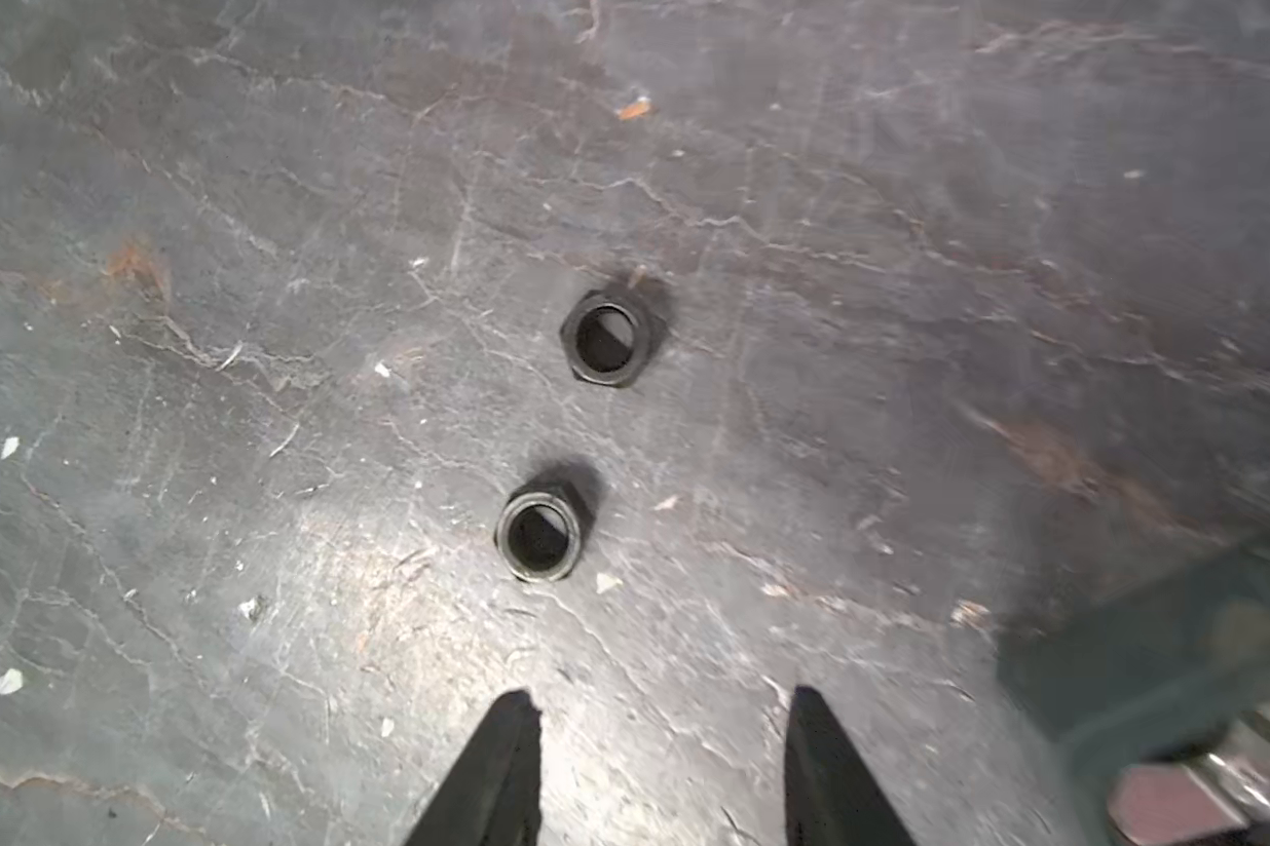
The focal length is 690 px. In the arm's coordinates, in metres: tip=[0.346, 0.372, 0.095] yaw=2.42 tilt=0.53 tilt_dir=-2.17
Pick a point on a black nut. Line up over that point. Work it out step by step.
Black nut: pixel (546, 516)
Going straight down, the gripper lands at: (688, 592)
Gap right in the image ≈ -0.036 m
Gap up in the image ≈ 0.018 m
Image right, in the arm's axes = (cos(yaw), sin(yaw)) = (cos(2.42), sin(2.42)) = (-0.751, 0.661)
Image up, in the arm's axes = (-sin(yaw), cos(yaw)) = (-0.661, -0.751)
Move = gap right · image right + gap up · image up = -0.036 · (-0.751, 0.661) + 0.018 · (-0.661, -0.751) = (0.015, -0.037) m
Goal = tip + move = (0.346, 0.372) + (0.015, -0.037) = (0.361, 0.335) m
Length of the move = √(0.015² + (-0.037)²) = 0.040 m
Lined up before the move (within 0.02 m)? 0.040 ≥ 0.02, so no
